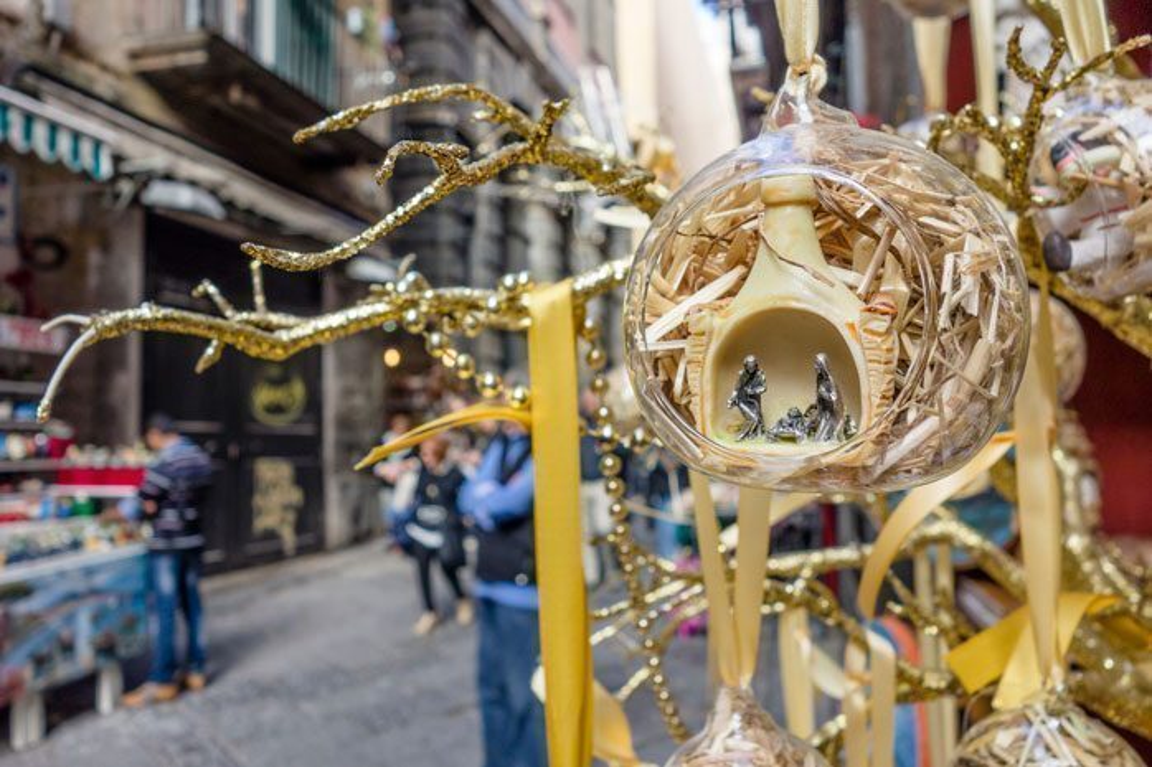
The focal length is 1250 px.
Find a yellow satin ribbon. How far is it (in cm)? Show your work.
Location: (1040, 489)
Opposite edges: (1043, 284), (1043, 677)
Size in pixels = 677 - 284 = 393 px
Actual size: about 12.0 cm
Depth = focal length * actual size / size in pixels = 1250 * 12.0 / 393 = 38.2 cm
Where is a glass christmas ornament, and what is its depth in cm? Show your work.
Location: (827, 310)
Opposite edges: (626, 314), (1025, 307)
Size in pixels = sqrt((1025 - 626)^2 + (314 - 307)^2) = 399 px
Actual size: about 9.5 cm
Depth = focal length * actual size / size in pixels = 1250 * 9.5 / 399 = 29.8 cm
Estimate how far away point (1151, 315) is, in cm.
39.2
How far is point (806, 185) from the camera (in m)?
0.296
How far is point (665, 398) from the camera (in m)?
0.308
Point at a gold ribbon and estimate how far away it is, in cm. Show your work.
Location: (715, 583)
Opposite edges: (697, 472), (730, 685)
Size in pixels = sqrt((730 - 697)^2 + (685 - 472)^2) = 216 px
Actual size: about 6.6 cm
Depth = focal length * actual size / size in pixels = 1250 * 6.6 / 216 = 38.2 cm
